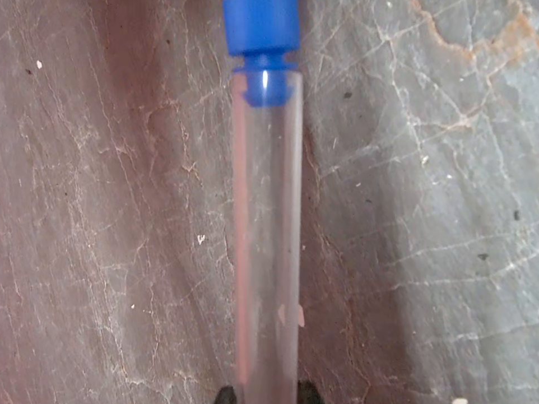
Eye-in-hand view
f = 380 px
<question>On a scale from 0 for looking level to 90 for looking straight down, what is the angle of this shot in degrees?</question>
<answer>52 deg</answer>
